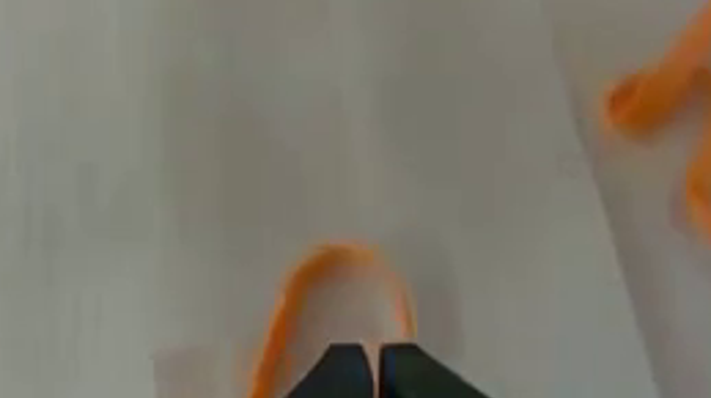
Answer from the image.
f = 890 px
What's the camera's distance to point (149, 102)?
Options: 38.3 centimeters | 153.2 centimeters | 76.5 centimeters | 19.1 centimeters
19.1 centimeters
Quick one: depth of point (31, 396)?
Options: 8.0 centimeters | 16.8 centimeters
16.8 centimeters
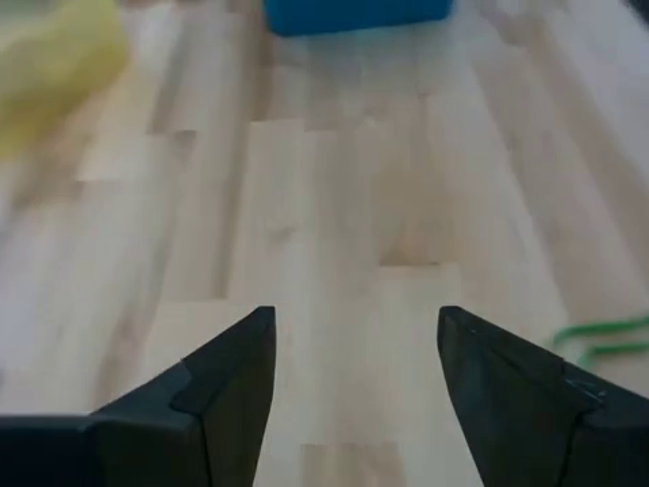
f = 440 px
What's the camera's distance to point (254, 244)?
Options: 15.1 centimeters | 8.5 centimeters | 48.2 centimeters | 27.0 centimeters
27.0 centimeters
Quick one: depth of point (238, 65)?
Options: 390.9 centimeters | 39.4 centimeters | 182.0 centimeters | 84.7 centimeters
39.4 centimeters
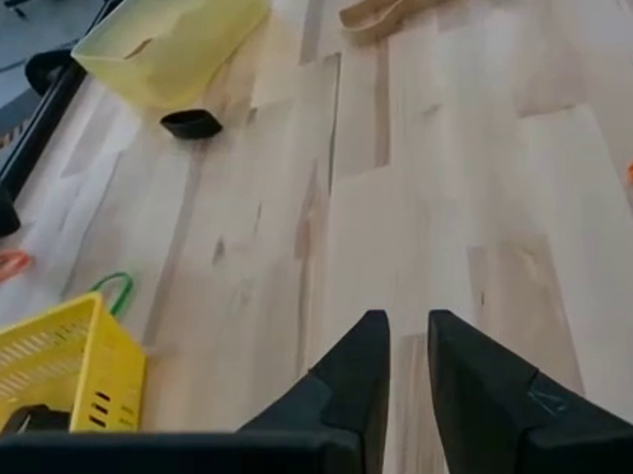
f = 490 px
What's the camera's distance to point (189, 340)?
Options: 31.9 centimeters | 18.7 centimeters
31.9 centimeters
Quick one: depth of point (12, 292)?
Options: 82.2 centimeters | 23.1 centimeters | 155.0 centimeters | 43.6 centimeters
43.6 centimeters
